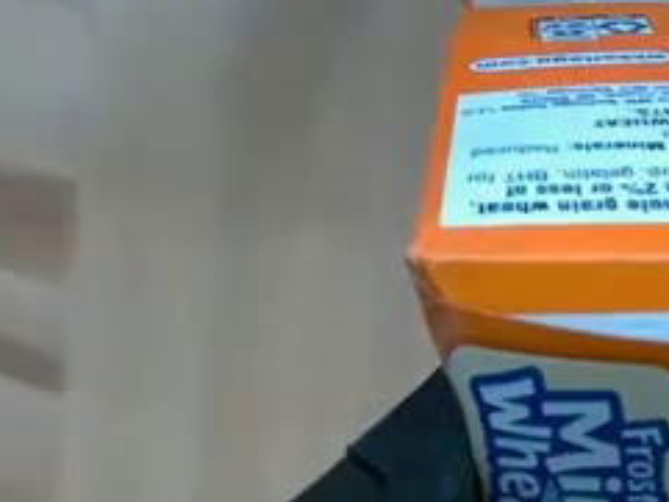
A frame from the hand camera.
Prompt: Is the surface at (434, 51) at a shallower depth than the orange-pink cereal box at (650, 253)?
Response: no

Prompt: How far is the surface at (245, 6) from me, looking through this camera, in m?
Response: roughly 0.290 metres

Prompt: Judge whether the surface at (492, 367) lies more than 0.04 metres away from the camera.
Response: yes

